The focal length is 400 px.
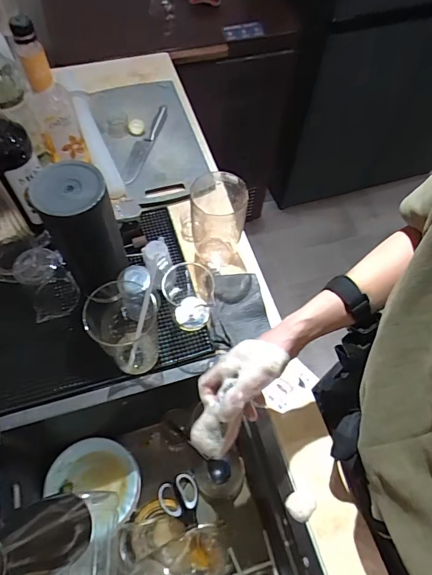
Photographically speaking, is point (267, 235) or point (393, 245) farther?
point (267, 235)

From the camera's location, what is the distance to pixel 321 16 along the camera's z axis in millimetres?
1027

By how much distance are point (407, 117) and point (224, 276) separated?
1.25 metres

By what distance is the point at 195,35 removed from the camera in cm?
97.2

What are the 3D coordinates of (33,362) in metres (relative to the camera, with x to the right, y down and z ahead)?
(-0.289, 0.118, 0.634)

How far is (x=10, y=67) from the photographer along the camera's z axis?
2.091ft

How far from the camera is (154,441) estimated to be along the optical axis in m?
0.71

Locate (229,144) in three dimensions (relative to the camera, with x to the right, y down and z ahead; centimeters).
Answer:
(4.3, -46.9, 131.6)

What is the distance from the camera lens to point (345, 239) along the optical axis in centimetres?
159.6

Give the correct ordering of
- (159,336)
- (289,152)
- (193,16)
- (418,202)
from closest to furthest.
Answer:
(418,202)
(159,336)
(193,16)
(289,152)

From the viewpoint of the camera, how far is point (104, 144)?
0.77 meters

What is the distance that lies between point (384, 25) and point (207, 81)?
525 millimetres

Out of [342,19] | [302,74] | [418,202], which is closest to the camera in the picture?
[418,202]

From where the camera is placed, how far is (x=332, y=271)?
1.49 meters

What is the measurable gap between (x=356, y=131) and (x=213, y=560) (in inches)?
55.49

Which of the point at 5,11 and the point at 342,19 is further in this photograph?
the point at 342,19

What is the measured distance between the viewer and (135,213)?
705 millimetres

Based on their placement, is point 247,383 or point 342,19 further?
point 342,19

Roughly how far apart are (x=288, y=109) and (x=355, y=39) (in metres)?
0.25

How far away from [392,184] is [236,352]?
1.47 metres

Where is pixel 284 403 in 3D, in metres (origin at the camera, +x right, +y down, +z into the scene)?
(0.098, 0.167, 0.576)

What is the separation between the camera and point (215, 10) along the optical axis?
3.165 feet

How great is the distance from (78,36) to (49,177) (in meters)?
0.88
